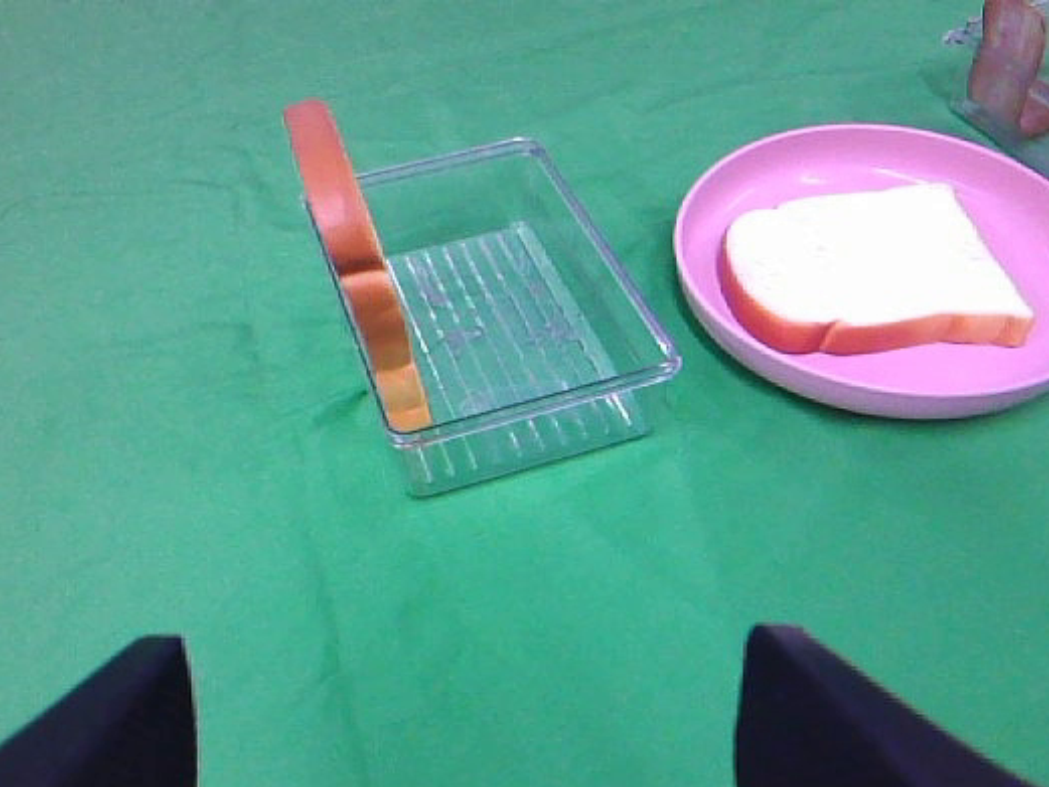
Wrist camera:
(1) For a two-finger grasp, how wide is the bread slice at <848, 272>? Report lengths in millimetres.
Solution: About 133 millimetres across.
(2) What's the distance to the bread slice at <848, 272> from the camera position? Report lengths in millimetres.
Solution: 497 millimetres, roughly.
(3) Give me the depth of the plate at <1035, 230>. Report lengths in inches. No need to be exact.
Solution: 21 inches from the camera.
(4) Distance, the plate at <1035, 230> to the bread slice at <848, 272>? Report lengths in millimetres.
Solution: Close to 113 millimetres.
